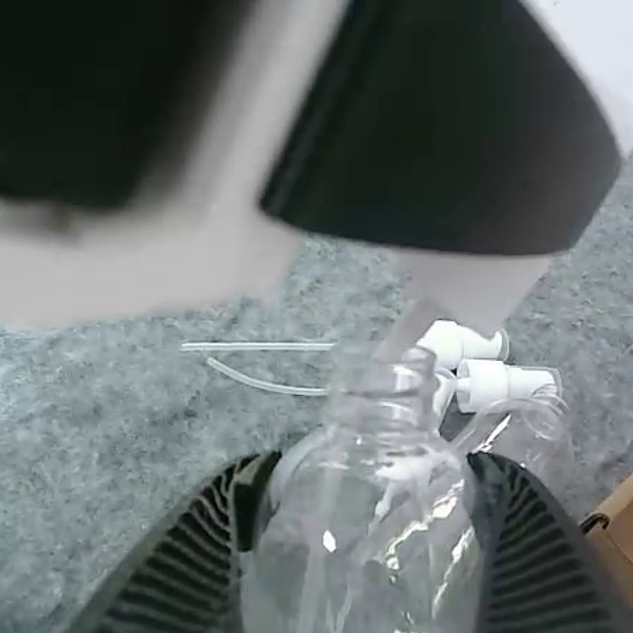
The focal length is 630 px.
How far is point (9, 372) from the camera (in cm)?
24.5
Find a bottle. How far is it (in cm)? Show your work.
Location: (365, 574)
Edges: (262, 511), (472, 511)
Size in pixels = 472 - 262 = 210 px
Real size ≈ 3.8 cm
Distance = focal length × real size / size in pixels = 630 × 3.8 / 210 = 11.4 cm
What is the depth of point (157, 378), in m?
0.258
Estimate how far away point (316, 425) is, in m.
0.260
